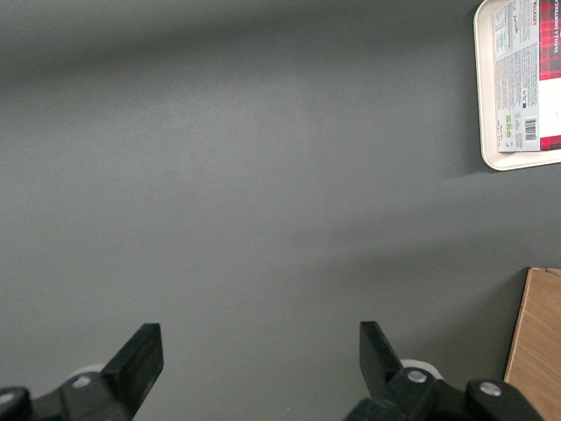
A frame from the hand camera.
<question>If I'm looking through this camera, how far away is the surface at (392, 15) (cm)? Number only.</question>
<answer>49.9</answer>
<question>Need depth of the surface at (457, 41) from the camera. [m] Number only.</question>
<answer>0.499</answer>
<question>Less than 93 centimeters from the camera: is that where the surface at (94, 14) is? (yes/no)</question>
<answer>Yes.</answer>
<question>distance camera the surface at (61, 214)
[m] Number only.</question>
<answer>0.572</answer>
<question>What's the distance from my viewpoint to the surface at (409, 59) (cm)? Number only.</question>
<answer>50.9</answer>
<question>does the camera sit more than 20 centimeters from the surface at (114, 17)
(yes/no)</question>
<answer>Yes.</answer>
